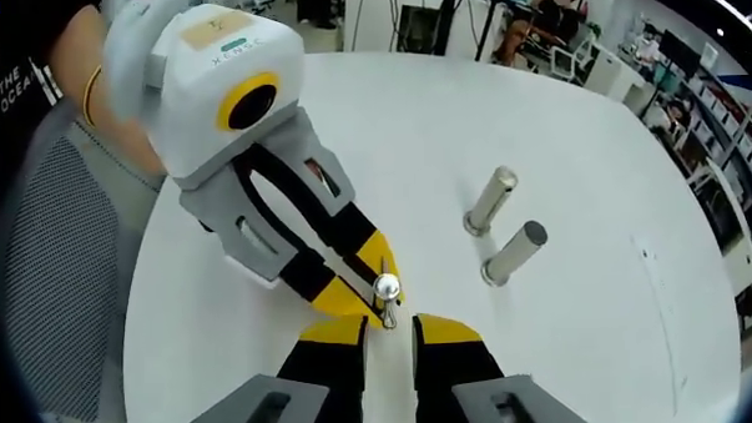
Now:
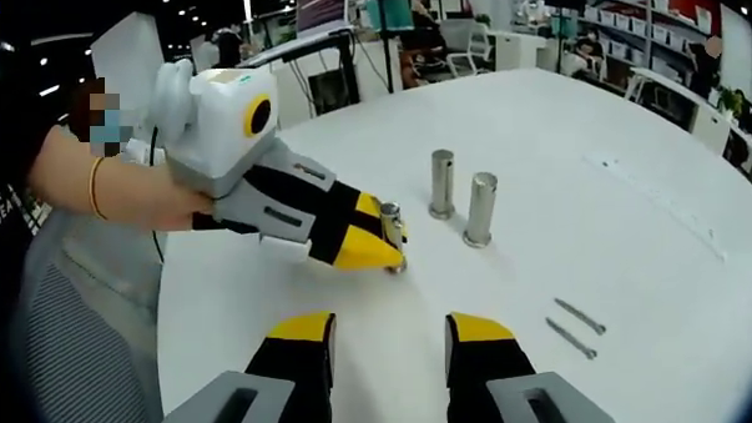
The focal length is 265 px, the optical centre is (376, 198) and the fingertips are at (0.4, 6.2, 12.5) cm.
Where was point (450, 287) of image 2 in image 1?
[443, 306]
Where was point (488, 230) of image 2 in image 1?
[509, 273]
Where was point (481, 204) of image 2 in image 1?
[519, 249]
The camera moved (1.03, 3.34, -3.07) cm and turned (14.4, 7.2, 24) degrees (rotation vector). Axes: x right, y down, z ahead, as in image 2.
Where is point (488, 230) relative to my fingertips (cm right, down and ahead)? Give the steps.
In image 1: (509, 273)
Lens distortion: large, but it has little effect on this depth
With the camera's turn undone = (509, 273) rotated by (-14.4, -7.2, -24) degrees = (511, 285)
Shift in y = 285 - 230 = 55 px
Pixels from centre = 285 - 198 = 87 px
Depth = (focal length * move down - pixels from centre * move ahead) / shift = (265 * 3.34 - 87 * (-3.07)) / 55 = (885.1 - (-267.09)) / 55 = 1152.19 / 55 = 20.9 cm
Right of the camera: about 9.4 cm
Down from the camera: about 2.7 cm
Offset = (right, down, depth) - fingertips = (9.4, 2.7, 20.9) - (0.4, 6.2, 12.5) = (9.0, -3.5, 8.4) cm
Would closing now pinch that exact spot? no
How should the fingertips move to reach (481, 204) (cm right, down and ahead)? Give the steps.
In image 1: (519, 249)
Lens distortion: large, but it has little effect on this depth
With the camera's turn undone = (519, 249) rotated by (-14.4, -7.2, -24) degrees = (507, 258)
Shift in y = 258 - 204 = 54 px
Pixels from centre = 258 - 198 = 60 px
Depth = (focal length * move down - pixels from centre * move ahead) / shift = (265 * 3.34 - 60 * (-3.07)) / 54 = (885.1 - (-184.2)) / 54 = 1069.3 / 54 = 19.8 cm
Right of the camera: about 8.2 cm
Down from the camera: about 0.5 cm
Offset = (right, down, depth) - fingertips = (8.2, 0.5, 19.8) - (0.4, 6.2, 12.5) = (7.8, -5.7, 7.3) cm
Would closing now pinch that exact spot? no
